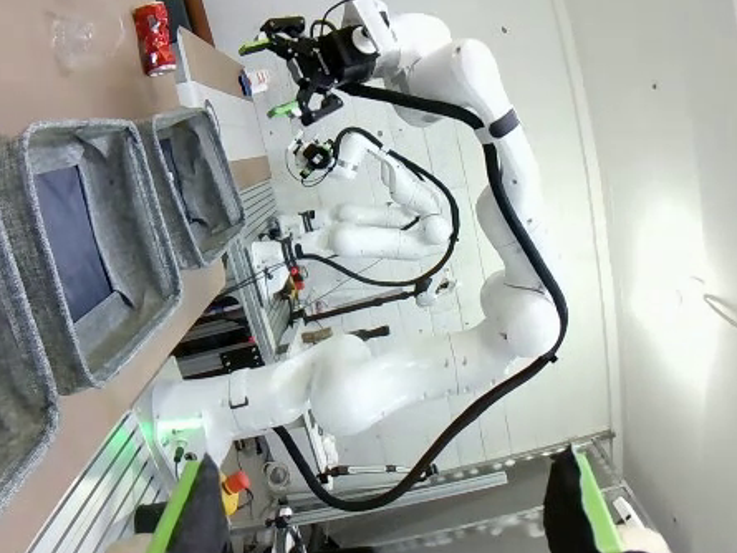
<question>What is the distance between the camera and the surface at [348, 28]? Use a full sentence.</question>
<answer>The distance between the camera and the surface at [348, 28] comes out to 74.6 cm.</answer>
<question>Is the surface at [63, 214] in front of the surface at [727, 398], as seen from the camera? (Y/N)</question>
<answer>Y</answer>
<question>I need to know which is nearer the camera, the surface at [133, 173] or the surface at [615, 476]. Use a full sentence.</question>
<answer>In the comparison between the surface at [133, 173] and the surface at [615, 476], the closer to the camera is the surface at [133, 173].</answer>
